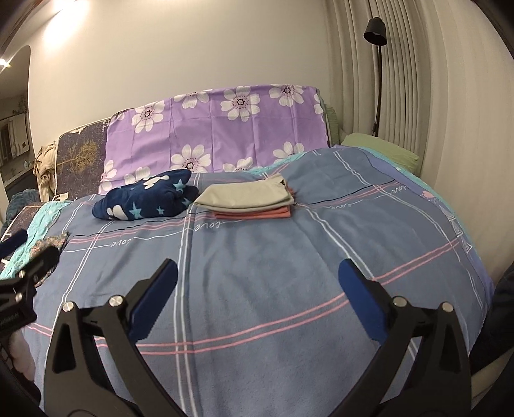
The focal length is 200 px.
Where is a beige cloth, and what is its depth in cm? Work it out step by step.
Location: (263, 194)
Endpoints: (197, 204), (287, 189)
Size in pixels = sqrt((287 - 197)**2 + (204 - 189)**2) = 91 px
Real size ~ 21.8 cm
Depth = focal length * real size / size in pixels = 200 * 21.8 / 91 = 47.9 cm
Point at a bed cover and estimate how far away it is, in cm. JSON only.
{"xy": [257, 330], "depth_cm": 23.2}
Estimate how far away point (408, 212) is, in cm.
41.6
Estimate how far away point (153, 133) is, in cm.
100.8
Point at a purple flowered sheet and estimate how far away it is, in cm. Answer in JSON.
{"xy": [241, 128], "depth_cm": 109.7}
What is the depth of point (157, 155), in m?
1.018
